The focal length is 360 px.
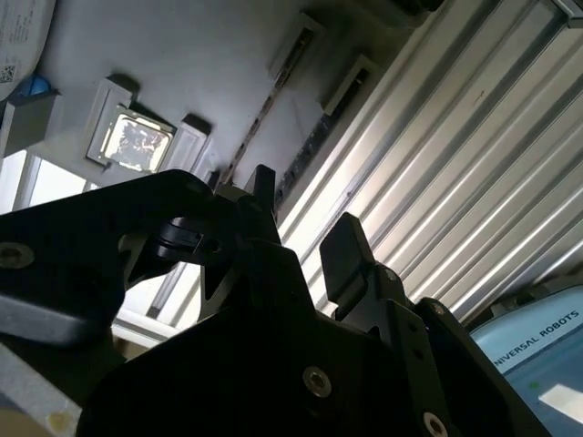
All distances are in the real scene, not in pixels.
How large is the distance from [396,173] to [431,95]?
5.4 centimetres

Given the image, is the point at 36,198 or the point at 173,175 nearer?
the point at 173,175

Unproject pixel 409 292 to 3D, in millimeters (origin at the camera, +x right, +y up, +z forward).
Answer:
(98, -62, 296)

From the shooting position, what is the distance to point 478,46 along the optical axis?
208mm

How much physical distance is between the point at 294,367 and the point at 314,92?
0.181m

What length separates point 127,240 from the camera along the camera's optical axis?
8.1 centimetres

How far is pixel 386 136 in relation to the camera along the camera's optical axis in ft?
0.766

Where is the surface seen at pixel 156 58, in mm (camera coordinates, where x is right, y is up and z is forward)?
(-76, 90, 203)

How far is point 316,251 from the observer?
276mm

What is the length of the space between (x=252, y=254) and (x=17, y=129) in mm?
179

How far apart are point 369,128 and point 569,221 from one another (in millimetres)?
173

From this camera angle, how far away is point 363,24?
196 mm

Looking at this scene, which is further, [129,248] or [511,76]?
[511,76]

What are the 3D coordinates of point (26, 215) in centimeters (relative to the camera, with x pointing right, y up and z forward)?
(-5.3, 0.1, 7.1)

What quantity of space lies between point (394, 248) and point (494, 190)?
0.080m

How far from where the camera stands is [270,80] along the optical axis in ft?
0.685

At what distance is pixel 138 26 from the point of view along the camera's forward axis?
19.5 cm

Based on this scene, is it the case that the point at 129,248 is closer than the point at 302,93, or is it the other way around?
the point at 129,248

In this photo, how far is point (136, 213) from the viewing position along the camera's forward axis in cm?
8.7

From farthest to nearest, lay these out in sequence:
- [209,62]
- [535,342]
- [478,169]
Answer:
[535,342], [478,169], [209,62]

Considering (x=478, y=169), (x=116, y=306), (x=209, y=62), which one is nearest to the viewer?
(x=116, y=306)

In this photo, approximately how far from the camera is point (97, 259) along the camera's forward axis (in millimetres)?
70

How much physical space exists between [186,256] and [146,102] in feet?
0.500
